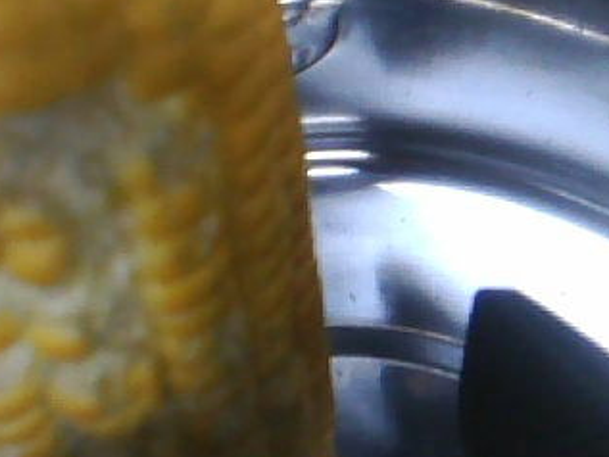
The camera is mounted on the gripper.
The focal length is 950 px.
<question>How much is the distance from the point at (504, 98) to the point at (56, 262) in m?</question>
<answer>0.092 m</answer>
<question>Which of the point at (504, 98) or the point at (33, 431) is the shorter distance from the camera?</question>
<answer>the point at (33, 431)</answer>
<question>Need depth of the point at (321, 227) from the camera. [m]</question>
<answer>0.163 m</answer>
